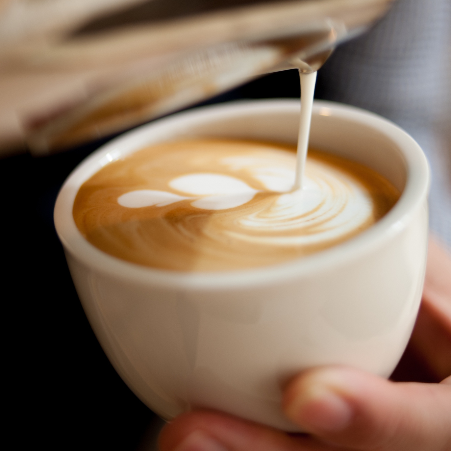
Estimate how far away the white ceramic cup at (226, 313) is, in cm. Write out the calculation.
Edges: (54, 224), (426, 224)
Physical span ≈ 9.6 cm
Apparent span = 426 - 54 = 372 px
Focal length ≈ 1250 px
Distance = focal length · physical span / apparent span = 1250 · 9.6 / 372 = 32.3 cm
